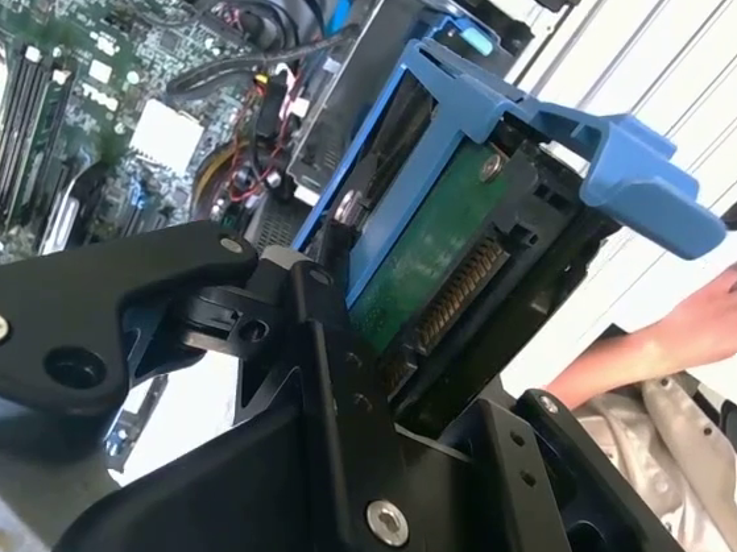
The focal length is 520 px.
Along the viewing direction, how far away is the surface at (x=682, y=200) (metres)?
Depth: 0.078 m.
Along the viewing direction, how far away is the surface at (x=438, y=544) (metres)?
Depth: 0.074 m.
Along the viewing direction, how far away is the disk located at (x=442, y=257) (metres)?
Depth: 0.106 m.
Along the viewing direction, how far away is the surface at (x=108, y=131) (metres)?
Depth: 0.398 m.
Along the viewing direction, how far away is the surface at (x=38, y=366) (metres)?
Depth: 0.063 m.
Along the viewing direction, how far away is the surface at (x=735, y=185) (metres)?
Depth: 0.449 m.
